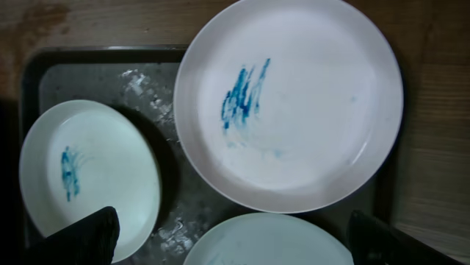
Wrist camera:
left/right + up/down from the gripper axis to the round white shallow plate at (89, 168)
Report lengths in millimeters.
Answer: left 171 millimetres, down 85 millimetres
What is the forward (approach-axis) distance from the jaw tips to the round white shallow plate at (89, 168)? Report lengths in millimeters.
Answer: 163 millimetres
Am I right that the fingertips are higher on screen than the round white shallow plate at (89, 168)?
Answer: no
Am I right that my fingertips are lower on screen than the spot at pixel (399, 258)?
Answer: no
